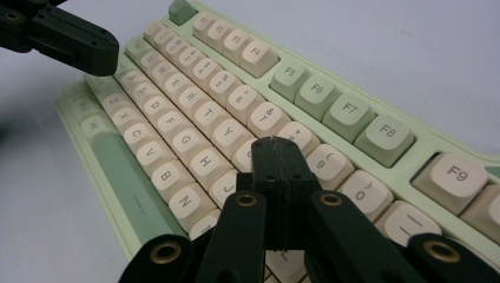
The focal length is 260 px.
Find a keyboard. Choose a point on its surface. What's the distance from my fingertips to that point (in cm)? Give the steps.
Where the fingertips would meet: at (269, 156), depth: about 11.2 cm
Keyboard: at (209, 90), depth: about 15.3 cm
Ahead = object depth - fingertip depth = 15.3 - 11.2 = 4.1 cm
Right of the fingertips: about -3.3 cm
Down from the fingertips: about -3.7 cm
Distance = sqrt(ahead^2 + right^2 + down^2) = sqrt(4.1^2 + (-3.3)^2 + (-3.7)^2) = 6.4 cm
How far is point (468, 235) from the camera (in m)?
0.089
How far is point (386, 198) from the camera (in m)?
0.096
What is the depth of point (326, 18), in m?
0.216
